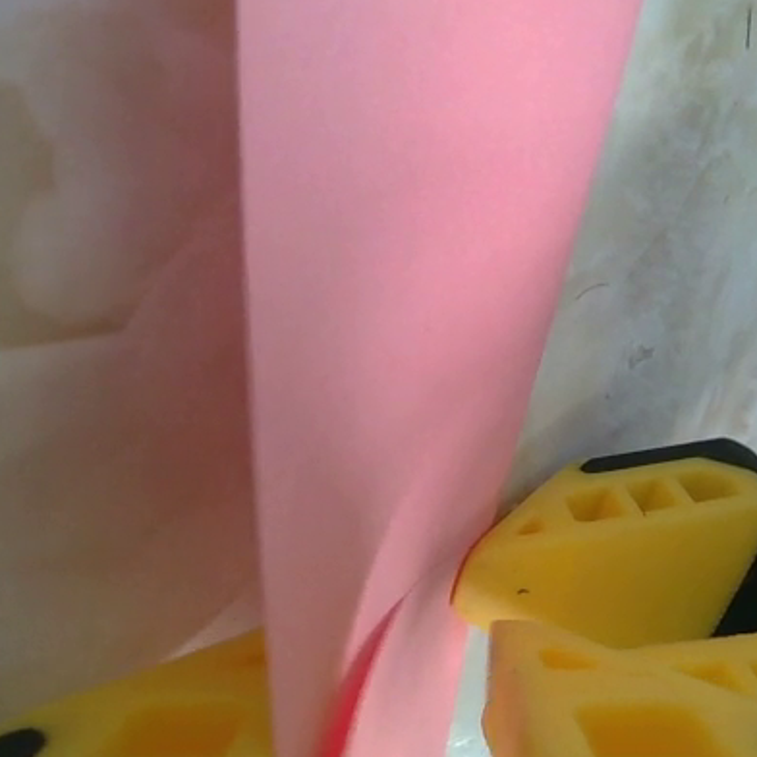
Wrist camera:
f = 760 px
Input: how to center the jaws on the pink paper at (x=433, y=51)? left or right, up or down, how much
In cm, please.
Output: Right by 0.2 cm, then up by 6.7 cm
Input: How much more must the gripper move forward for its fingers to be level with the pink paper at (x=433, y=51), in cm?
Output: 3.0 cm
